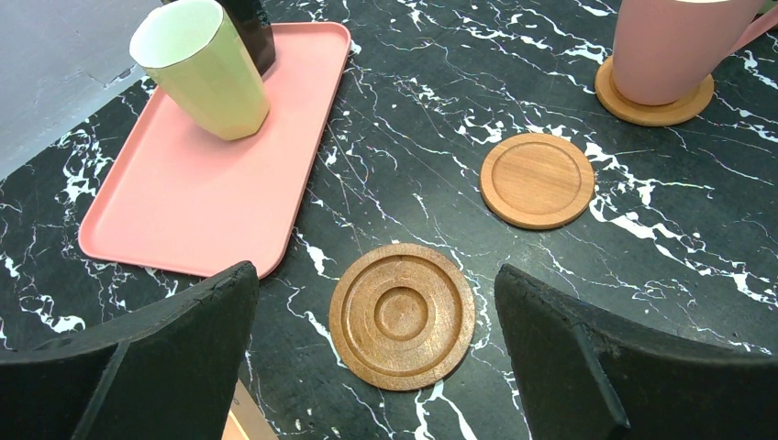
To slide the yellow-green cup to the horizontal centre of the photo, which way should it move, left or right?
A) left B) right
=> B
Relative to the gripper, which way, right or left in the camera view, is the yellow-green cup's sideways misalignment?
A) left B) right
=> A
